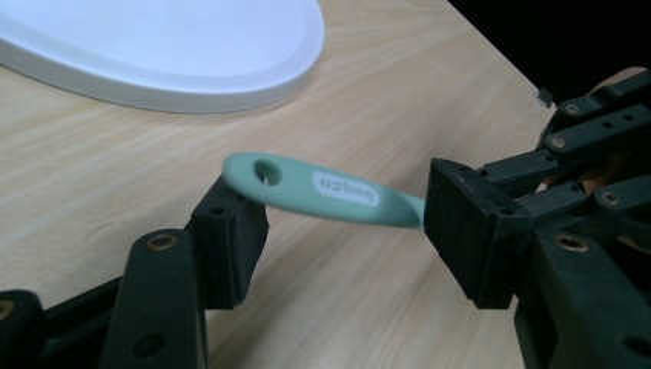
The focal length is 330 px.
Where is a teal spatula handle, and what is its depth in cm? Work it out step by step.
Location: (283, 182)
Opposite edges: (317, 216), (329, 170)
Apparent size = √((329 − 317)² + (216 − 170)²) = 48 px
Real size ≈ 1.3 cm
Distance = focal length × real size / apparent size = 330 × 1.3 / 48 = 8.9 cm
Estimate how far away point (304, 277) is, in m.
0.133
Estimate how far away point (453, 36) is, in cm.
39.0
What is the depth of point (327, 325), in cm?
12.7
